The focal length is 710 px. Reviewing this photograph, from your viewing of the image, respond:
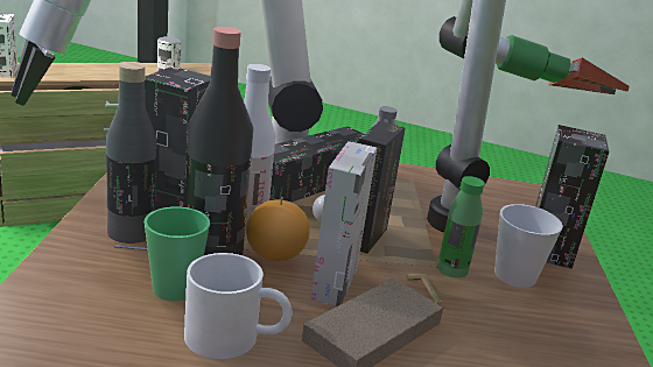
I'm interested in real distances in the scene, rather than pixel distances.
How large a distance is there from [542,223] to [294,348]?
1.347ft

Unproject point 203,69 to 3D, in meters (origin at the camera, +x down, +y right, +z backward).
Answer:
(-0.401, -0.429, -2.530)

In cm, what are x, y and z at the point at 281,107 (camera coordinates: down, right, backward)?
(-12.3, -7.2, -116.1)

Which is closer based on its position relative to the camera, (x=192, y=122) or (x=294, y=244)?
(x=192, y=122)

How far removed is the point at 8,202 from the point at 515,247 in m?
1.873

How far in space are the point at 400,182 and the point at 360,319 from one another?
1.500 feet

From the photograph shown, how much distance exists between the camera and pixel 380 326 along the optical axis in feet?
2.619

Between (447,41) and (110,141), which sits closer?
(110,141)

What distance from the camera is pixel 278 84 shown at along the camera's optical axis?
1.169 meters

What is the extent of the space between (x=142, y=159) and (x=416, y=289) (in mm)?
386

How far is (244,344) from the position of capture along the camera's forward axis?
2.507 feet

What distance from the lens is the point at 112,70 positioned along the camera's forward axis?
7.838 feet

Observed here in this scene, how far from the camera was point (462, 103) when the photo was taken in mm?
1002

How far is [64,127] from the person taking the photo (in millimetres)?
2292

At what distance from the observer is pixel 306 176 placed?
3.632ft

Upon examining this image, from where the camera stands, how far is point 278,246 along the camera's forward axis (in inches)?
35.74

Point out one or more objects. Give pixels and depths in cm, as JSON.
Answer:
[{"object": "bottle", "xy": [462, 230], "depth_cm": 92.9}, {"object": "box", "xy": [343, 221], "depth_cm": 82.0}]

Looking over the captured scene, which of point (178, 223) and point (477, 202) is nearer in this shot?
point (178, 223)
